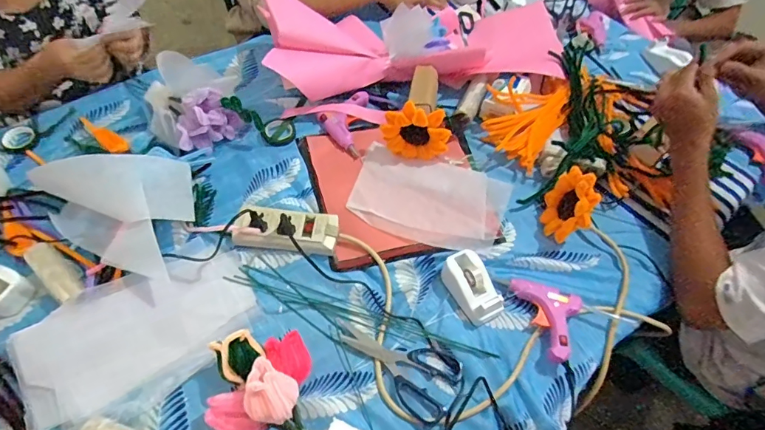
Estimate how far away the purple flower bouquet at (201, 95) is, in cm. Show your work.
Edges: (149, 124), (245, 124)
Actual size ~ 16.4 cm
Size in pixels = 245 - 149 = 96 px
Focal length ~ 440 px
Depth = focal length * actual size / size in pixels = 440 * 16.4 / 96 = 75.2 cm
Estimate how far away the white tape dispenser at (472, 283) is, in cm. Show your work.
Edges: (451, 254), (489, 321)
Actual size ~ 11.2 cm
Size in pixels = sqrt((489 - 451)**2 + (321 - 254)**2) = 77 px
Depth = focal length * actual size / size in pixels = 440 * 11.2 / 77 = 64.0 cm
